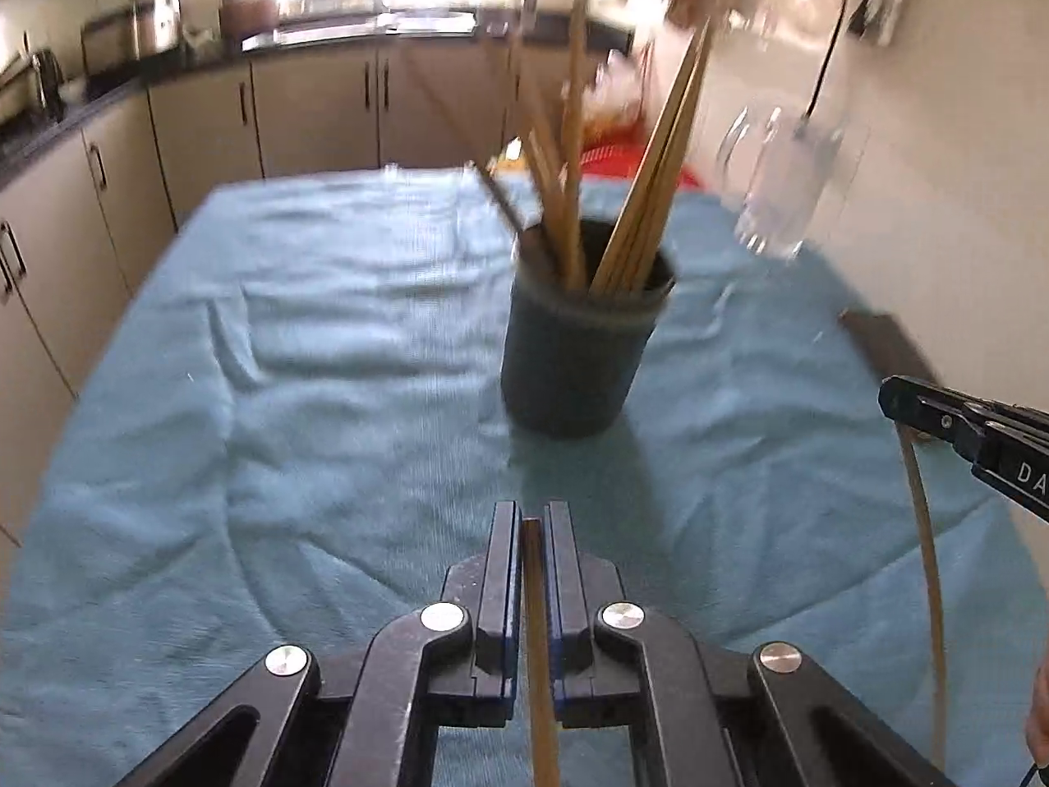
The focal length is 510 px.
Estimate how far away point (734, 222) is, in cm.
54.2
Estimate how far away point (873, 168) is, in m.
0.520
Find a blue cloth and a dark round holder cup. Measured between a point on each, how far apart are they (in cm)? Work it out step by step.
Blue cloth: pixel (287, 444), depth: about 25.7 cm
Dark round holder cup: pixel (575, 347), depth: about 23.8 cm
Offset across the image: about 16.4 cm
Depth offset = 25.7 - 23.8 = 1.9 cm
Total distance = sqrt(offset across the image^2 + depth offset^2) = sqrt(16.4^2 + 1.9^2) = 16.5 cm
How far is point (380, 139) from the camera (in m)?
1.294
